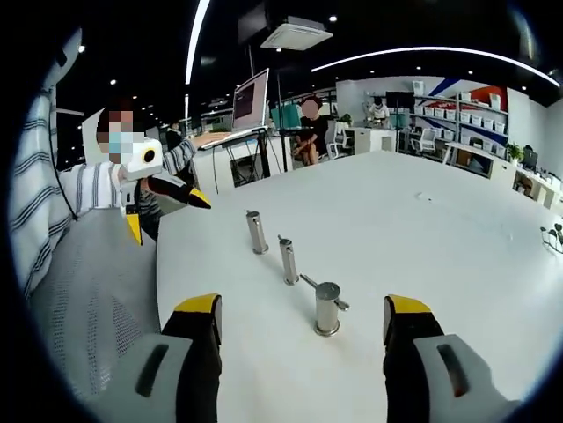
Relative to the camera, the spot at pixel 259,303 sits at a depth of 20cm.
The camera depth at the spot at pixel 200,194 is 30cm.
The spot at pixel 387,218 appears at a camera distance of 33cm.
The front-to-back separation from the spot at pixel 234,311 back to the spot at pixel 313,138 is 197cm.
